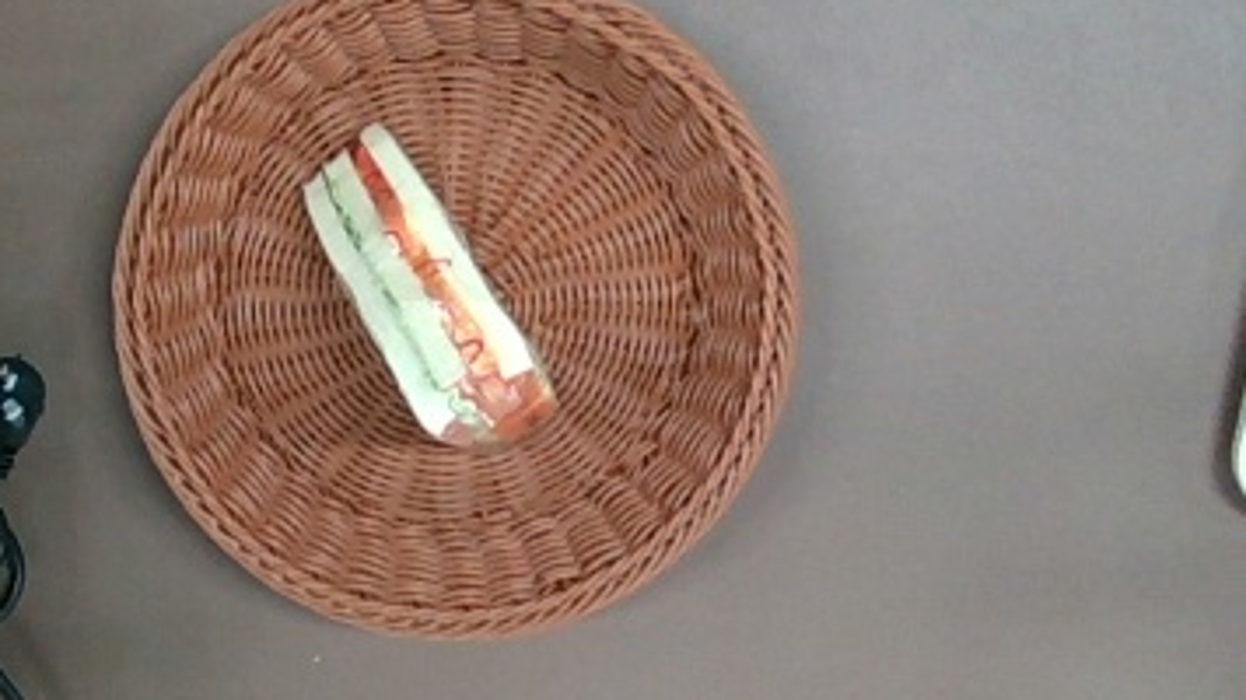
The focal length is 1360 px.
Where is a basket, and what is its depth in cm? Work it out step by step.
Position in the image: (600, 173)
Edge pixels: (117, 297), (796, 297)
Apparent size = 796 - 117 = 679 px
Physical size ≈ 29.0 cm
Depth = focal length × physical size / apparent size = 1360 × 29.0 / 679 = 58.1 cm
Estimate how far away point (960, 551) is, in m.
0.659
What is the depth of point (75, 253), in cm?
62.9
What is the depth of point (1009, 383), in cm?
64.0
